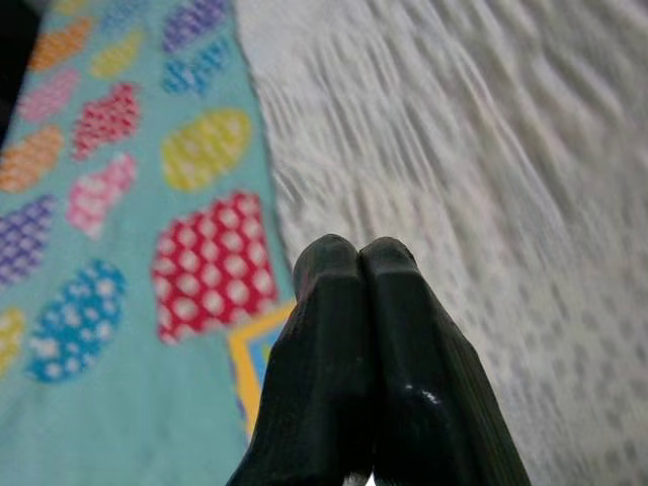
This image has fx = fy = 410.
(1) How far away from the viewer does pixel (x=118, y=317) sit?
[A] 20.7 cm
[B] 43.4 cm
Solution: [B] 43.4 cm
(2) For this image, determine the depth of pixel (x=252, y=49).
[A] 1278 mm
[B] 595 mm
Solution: [B] 595 mm
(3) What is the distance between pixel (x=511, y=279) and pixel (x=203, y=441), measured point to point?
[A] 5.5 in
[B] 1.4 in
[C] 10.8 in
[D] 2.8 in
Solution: [C] 10.8 in
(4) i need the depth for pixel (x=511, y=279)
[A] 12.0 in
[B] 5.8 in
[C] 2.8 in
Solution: [A] 12.0 in
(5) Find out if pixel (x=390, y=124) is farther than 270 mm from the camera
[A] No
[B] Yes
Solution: [B] Yes
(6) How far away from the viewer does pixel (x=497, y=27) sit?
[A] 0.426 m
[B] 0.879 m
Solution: [A] 0.426 m
